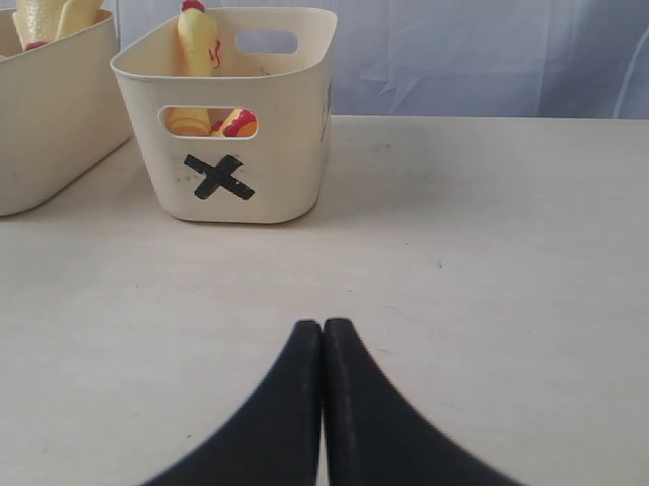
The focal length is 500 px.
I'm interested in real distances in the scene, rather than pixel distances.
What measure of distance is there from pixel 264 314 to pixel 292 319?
22 mm

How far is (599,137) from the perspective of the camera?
1.933 feet

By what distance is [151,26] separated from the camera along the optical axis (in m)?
0.80

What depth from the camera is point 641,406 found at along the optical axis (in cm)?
29.6

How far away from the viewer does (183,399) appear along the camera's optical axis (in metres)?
0.31

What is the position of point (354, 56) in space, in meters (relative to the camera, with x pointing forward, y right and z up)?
(0.756, 0.048, 0.251)

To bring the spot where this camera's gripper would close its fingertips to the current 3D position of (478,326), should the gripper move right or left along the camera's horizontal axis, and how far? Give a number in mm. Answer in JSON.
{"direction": "right", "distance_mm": 110}

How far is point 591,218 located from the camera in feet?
1.49

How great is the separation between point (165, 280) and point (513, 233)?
0.30m

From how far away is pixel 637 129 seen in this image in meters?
0.60

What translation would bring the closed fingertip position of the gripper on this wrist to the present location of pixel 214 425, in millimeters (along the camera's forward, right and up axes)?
(177, -63, -89)

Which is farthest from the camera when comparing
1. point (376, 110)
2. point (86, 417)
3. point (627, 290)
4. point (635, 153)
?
point (376, 110)

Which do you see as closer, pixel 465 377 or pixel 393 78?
pixel 465 377

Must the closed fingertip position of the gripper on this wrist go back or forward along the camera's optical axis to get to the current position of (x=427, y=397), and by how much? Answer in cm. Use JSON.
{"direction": "forward", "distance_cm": 18.7}

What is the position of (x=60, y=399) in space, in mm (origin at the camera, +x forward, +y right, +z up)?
(317, -165, -111)

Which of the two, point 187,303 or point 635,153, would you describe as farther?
point 635,153

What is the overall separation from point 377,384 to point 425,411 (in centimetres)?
23.6

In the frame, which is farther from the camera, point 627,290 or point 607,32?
point 607,32

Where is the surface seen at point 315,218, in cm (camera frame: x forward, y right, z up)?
(47.3, -0.7, 0.4)

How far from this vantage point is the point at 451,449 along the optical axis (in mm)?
67

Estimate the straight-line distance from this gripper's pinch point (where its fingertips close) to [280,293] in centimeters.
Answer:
27.2

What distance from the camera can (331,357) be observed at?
3.77 inches

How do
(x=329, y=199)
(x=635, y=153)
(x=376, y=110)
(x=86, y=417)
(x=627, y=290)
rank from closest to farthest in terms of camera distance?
1. (x=86, y=417)
2. (x=627, y=290)
3. (x=329, y=199)
4. (x=635, y=153)
5. (x=376, y=110)

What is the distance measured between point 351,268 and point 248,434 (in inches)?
13.39

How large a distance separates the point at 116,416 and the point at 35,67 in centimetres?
33.8

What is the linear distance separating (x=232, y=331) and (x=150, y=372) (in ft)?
0.19

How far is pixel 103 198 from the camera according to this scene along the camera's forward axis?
51.7 cm
